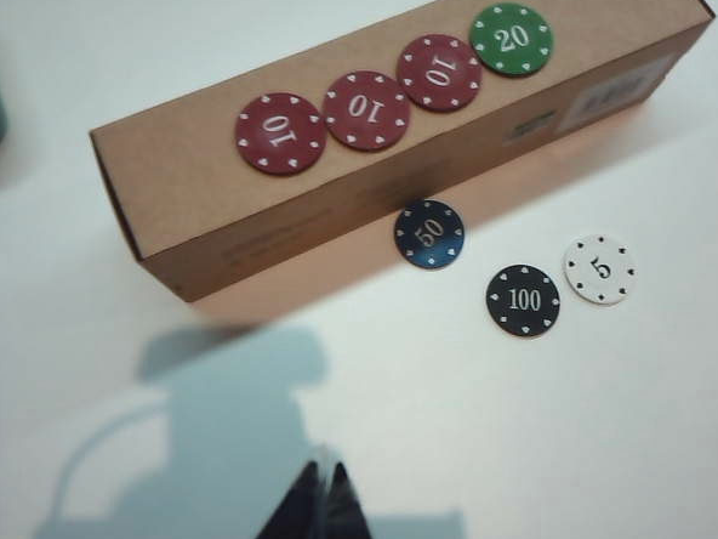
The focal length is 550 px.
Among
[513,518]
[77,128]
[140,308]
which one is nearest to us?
[513,518]

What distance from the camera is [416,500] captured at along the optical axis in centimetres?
26.3

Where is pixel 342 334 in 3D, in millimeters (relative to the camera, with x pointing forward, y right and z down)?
(284, -8, 33)

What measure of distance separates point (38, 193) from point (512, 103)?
0.25 metres

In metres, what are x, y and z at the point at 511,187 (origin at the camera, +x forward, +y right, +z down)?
(0.309, 0.086, -0.046)

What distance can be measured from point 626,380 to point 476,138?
14.6 cm

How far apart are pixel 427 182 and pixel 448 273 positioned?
50mm

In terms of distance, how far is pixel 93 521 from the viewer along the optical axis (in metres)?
0.26

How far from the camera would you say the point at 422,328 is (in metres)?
0.29

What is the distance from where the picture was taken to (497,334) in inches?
11.25

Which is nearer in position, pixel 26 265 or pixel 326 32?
pixel 26 265

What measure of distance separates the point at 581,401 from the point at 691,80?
211 millimetres

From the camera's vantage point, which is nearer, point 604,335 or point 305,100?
point 305,100

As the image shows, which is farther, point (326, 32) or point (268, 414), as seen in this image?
point (326, 32)

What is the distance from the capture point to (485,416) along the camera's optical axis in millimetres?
274

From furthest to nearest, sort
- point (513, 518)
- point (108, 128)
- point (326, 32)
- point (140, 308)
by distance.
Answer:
point (326, 32) → point (140, 308) → point (513, 518) → point (108, 128)

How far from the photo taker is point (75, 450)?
266 millimetres

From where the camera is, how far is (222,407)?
0.27 metres

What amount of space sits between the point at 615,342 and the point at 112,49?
32.7 cm

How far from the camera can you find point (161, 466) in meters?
0.27

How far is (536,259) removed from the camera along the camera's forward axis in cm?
29.8

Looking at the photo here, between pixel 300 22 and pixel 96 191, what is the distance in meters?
0.15

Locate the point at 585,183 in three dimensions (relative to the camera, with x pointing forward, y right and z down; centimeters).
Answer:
(31.1, 12.9, -4.9)
